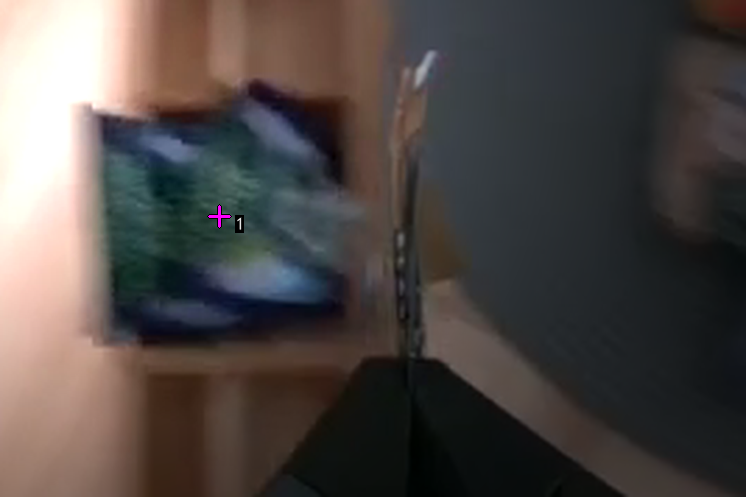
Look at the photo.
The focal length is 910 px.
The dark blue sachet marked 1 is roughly 48 millimetres across.
